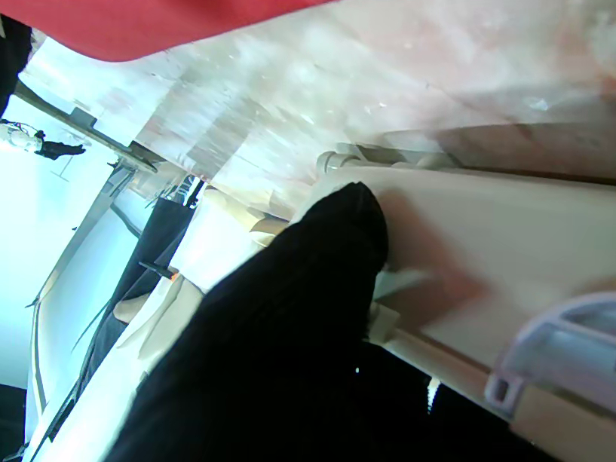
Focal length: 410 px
Q: Distance of the outer wall at column 581, row 240 from the lens?
A: around 9 cm
Q: For my depth test, please say which of the surface at column 509, row 380 and the surface at column 233, row 156 is the farther object.
A: the surface at column 233, row 156
Q: Camera-to-surface at column 559, row 377 range?
A: around 8 cm
Q: Give the depth of the surface at column 568, row 81 relative to the camera.
A: around 9 cm
Q: Tell me the distance from the viewpoint to the surface at column 505, row 403.
A: around 8 cm
Q: how far between the surface at column 579, row 429 and the outer wall at column 581, row 240
A: around 4 cm
Q: how far is it the surface at column 509, row 380 to the surface at column 559, row 377
A: around 1 cm
Q: Compute the depth of the surface at column 534, row 390 in camera coordinates.
A: around 8 cm
